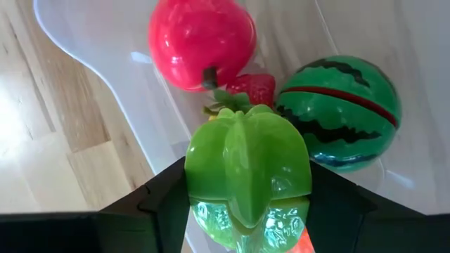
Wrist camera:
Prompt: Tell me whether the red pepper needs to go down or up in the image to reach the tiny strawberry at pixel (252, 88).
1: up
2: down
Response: 2

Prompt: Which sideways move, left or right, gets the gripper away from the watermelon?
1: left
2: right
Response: 1

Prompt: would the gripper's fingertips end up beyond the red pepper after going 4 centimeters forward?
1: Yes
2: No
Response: 1

